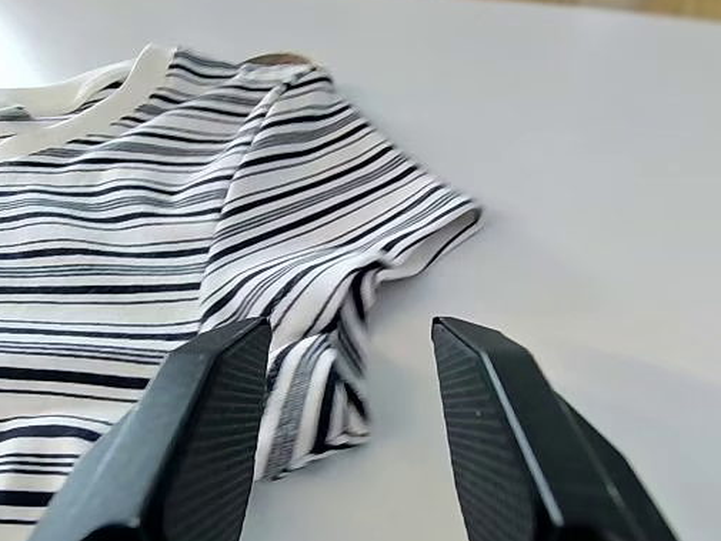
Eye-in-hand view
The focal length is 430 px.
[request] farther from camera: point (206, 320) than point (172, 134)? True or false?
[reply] False
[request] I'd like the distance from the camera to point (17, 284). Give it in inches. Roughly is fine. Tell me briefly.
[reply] Point (17, 284) is at a depth of 6 inches.
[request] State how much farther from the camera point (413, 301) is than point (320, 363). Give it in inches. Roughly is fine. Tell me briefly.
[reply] The range offset of point (413, 301) beyond point (320, 363) is 1 inch.
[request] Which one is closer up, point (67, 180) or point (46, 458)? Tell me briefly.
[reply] Of the two, point (67, 180) and point (46, 458), the one nearest the camera is point (46, 458).
